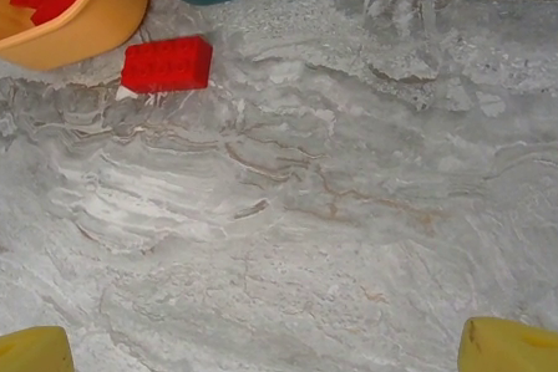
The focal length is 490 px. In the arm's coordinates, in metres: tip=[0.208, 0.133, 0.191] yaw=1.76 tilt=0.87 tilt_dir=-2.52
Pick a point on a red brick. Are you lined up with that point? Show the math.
Red brick: pixel (166, 64)
Going straight down, the gripper lands at: (421, 328)
Gap right in the image ≈ -0.146 m
Gap up in the image ≈ 0.176 m
Image right, in the arm's axes = (cos(yaw), sin(yaw)) = (cos(1.76), sin(1.76)) = (-0.188, 0.982)
Image up, in the arm's axes = (-sin(yaw), cos(yaw)) = (-0.982, -0.188)
Move = gap right × image right + gap up × image up = -0.146 × (-0.188, 0.982) + 0.176 × (-0.982, -0.188) = (-0.145, -0.176) m
Goal = tip + move = (0.208, 0.133) + (-0.145, -0.176) = (0.063, -0.043) m
Distance to move = √((-0.145)² + (-0.176)²) = 0.228 m
Lined up (within 0.02 m)? 0.228 ≥ 0.02, so no
